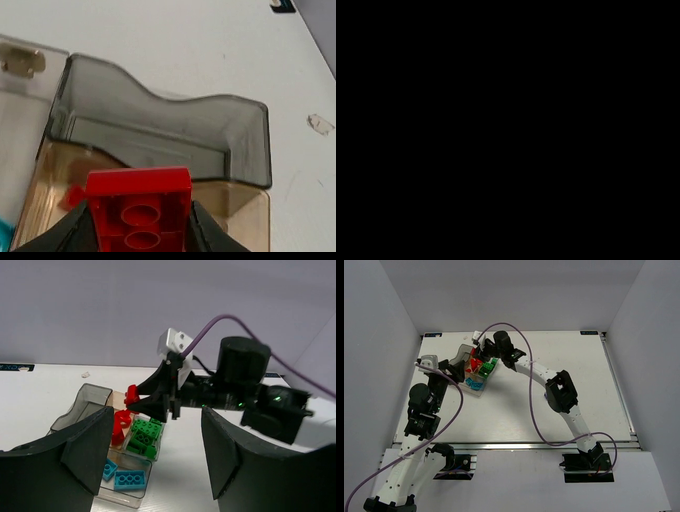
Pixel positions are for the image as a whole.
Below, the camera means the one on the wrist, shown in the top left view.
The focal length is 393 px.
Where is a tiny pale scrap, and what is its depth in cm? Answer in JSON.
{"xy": [320, 123], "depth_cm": 41.0}
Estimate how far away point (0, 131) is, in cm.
31.8
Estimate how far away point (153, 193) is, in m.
0.121
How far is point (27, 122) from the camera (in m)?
0.328
